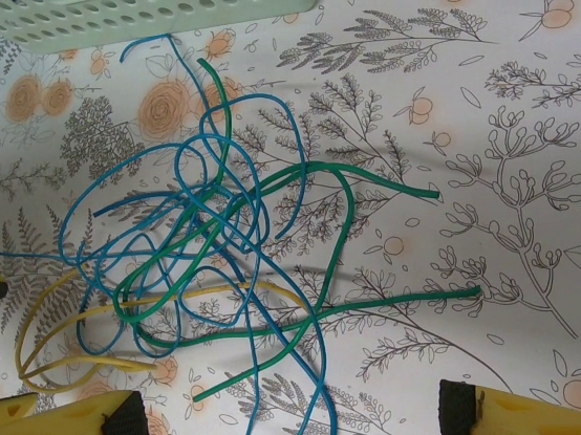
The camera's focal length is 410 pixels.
Operator: The floral table cover located at (481, 102) to the left of the fingertips? Answer yes or no.
Robot: no
Operator: Camera-relative depth: does the floral table cover located at (481, 102) move closer or farther to get to the pale mint basket located at (46, 26)?
Robot: farther
Operator: Which horizontal direction, as seen in the wrist camera image, should the pale mint basket located at (46, 26) be moved so it's aligned with the gripper?
Robot: right
Operator: In the wrist camera image, which vertical direction is the floral table cover located at (481, 102) from the pale mint basket located at (46, 26)? Reply with down or up.
Robot: down
